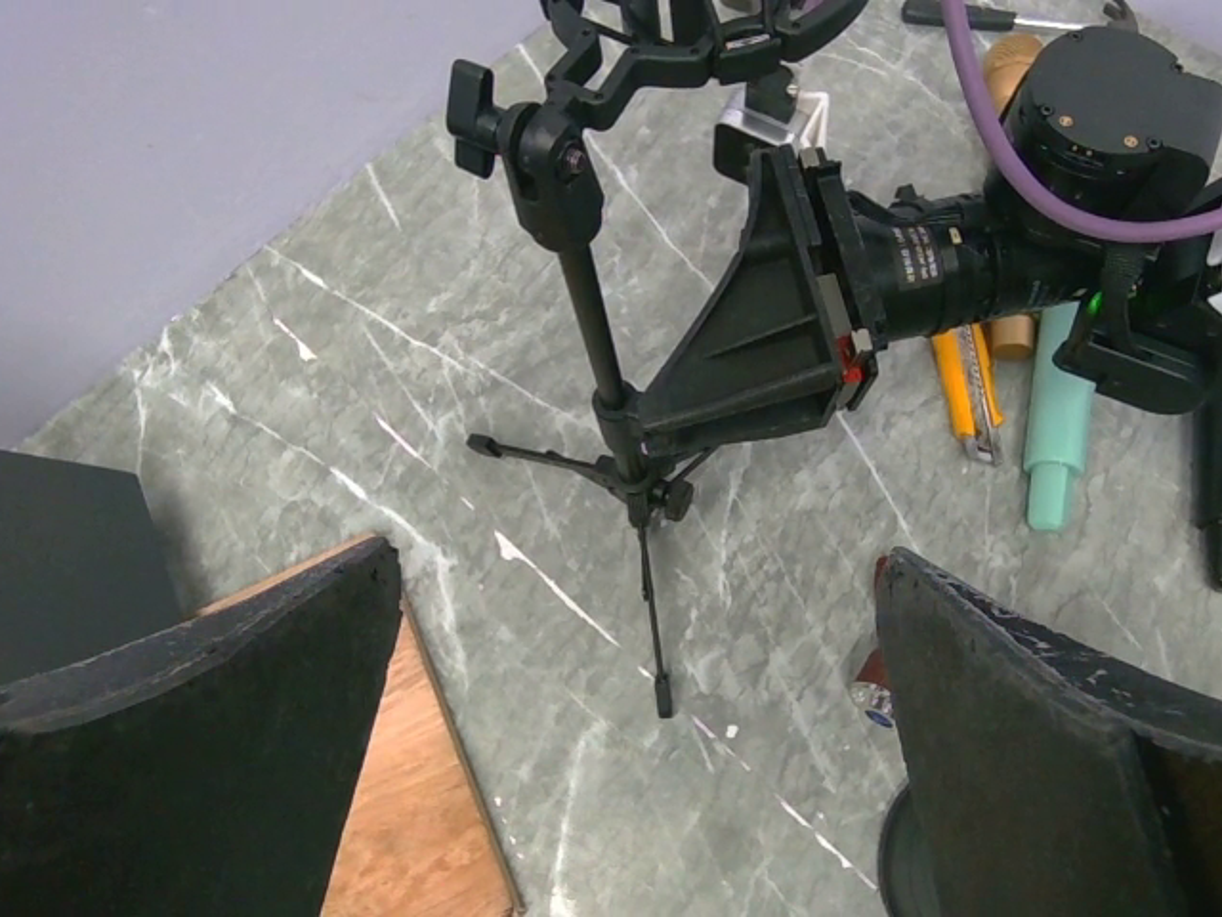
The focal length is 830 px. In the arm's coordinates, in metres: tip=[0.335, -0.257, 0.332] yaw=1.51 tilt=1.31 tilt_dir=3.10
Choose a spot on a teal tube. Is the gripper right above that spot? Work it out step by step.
Teal tube: pixel (1064, 463)
Where the gripper would land: (688, 743)
Error right in the picture ~ 0.209 m
Error up in the picture ~ 0.146 m
Picture right, in the arm's axes = (cos(yaw), sin(yaw)) = (cos(1.51), sin(1.51)) = (0.061, 0.998)
Picture up, in the arm's axes = (-sin(yaw), cos(yaw)) = (-0.998, 0.061)
Move = error right * picture right + error up * picture up = 0.209 * (0.061, 0.998) + 0.146 * (-0.998, 0.061) = (-0.133, 0.217) m
Target = tip + move = (0.335, -0.257) + (-0.133, 0.217) = (0.202, -0.040) m
Length of the move = sqrt((-0.133)**2 + 0.217**2) = 0.255 m
Lined up (within 0.02 m)? 0.255 >= 0.02, so no
